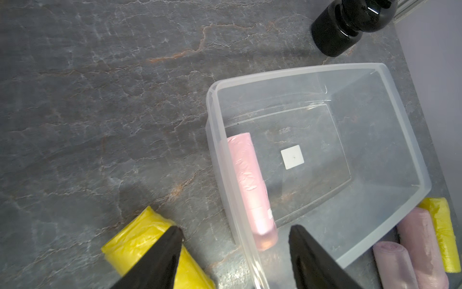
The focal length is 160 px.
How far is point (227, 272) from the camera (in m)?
0.208
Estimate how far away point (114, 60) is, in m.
0.207
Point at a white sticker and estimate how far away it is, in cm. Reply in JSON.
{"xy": [292, 158], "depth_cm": 27.3}
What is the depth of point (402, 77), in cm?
45.9
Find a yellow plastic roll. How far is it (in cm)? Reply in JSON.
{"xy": [124, 250], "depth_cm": 13.9}
